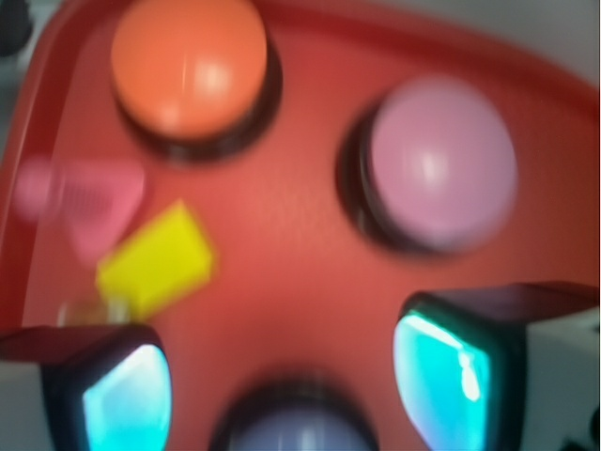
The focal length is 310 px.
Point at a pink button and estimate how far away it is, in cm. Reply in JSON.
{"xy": [440, 164], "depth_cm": 14.1}
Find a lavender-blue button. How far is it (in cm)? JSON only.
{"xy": [296, 427], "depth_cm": 13.0}
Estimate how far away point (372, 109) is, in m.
0.178
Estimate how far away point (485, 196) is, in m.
0.141
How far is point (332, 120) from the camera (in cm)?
17.6
